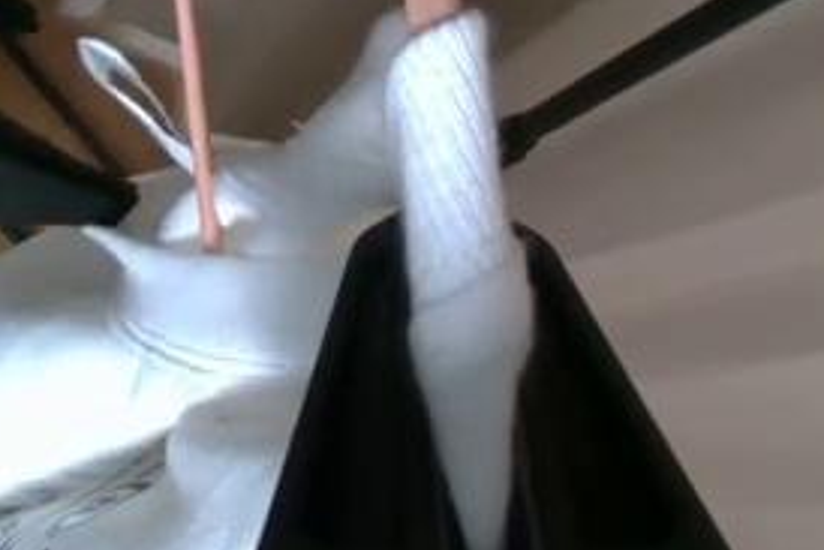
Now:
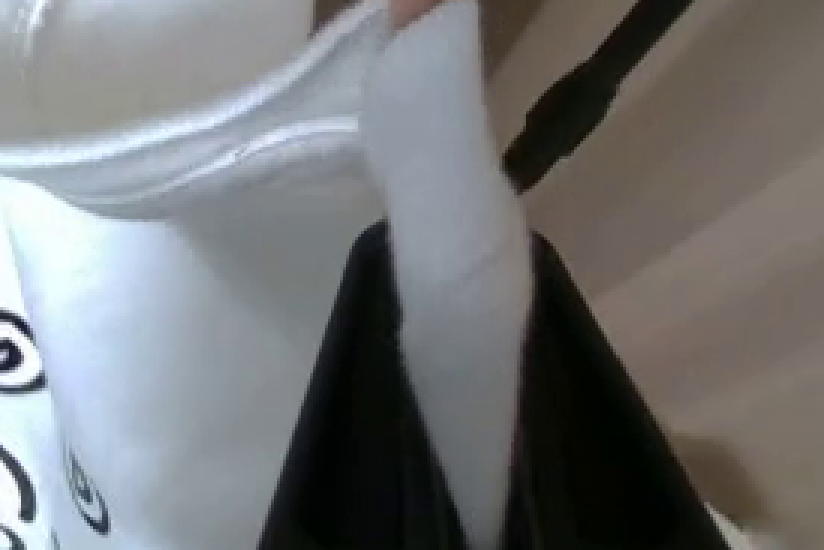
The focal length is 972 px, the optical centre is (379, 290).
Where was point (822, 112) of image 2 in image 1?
[722, 202]
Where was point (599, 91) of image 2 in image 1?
[532, 137]
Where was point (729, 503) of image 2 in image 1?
hidden
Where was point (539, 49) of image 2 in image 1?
[518, 68]
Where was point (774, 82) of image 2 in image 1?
[693, 165]
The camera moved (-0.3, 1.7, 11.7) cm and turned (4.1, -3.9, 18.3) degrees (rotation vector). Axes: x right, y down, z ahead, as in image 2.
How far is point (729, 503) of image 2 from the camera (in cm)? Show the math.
In image 1: hidden, so can't triangulate
Estimated depth ≈ 126.0 cm
